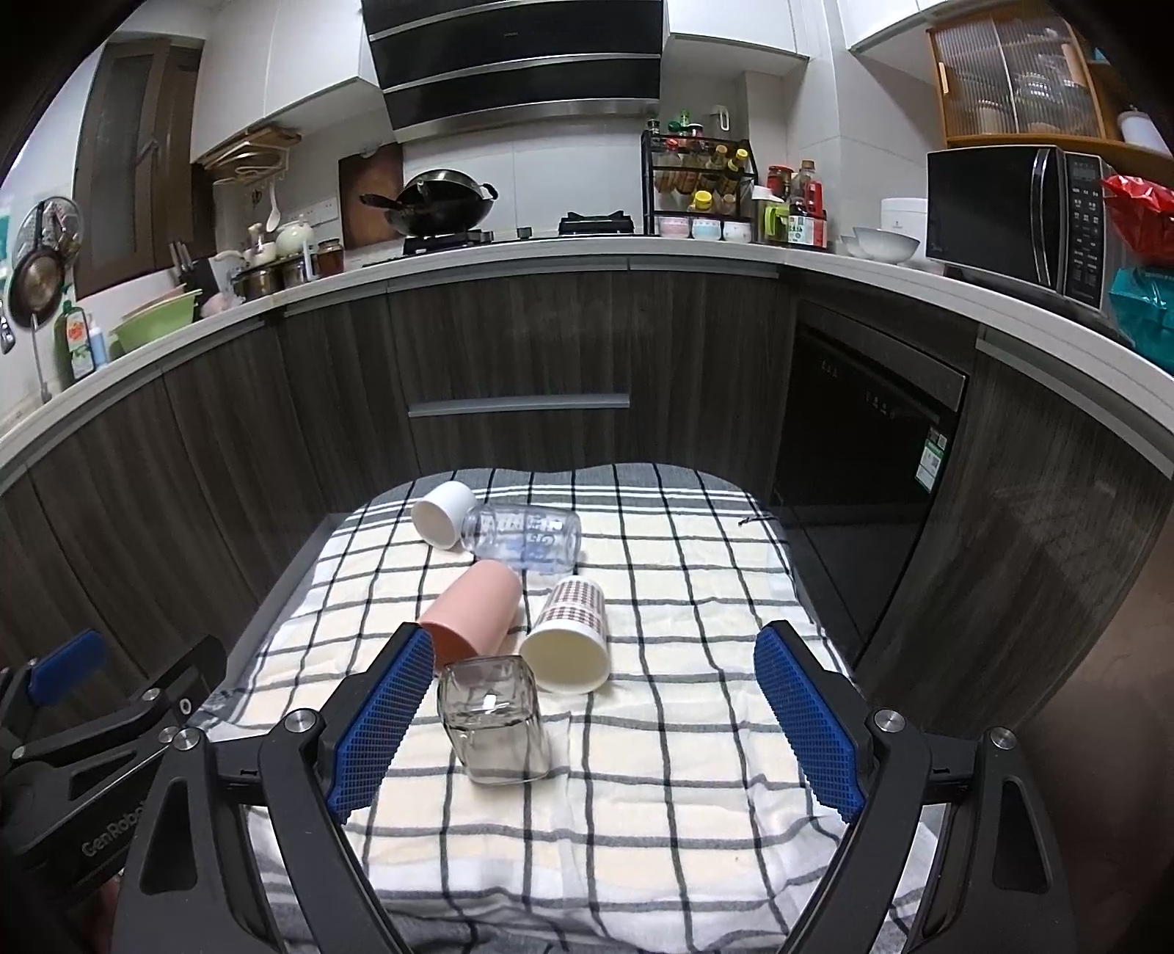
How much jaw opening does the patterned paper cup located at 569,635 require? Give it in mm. 64
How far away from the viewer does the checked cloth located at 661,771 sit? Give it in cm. 28.7
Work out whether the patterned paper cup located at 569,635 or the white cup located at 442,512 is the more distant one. white cup
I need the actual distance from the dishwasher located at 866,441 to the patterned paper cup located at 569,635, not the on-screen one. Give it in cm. 63.3
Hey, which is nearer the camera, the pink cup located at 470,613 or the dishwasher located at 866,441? pink cup
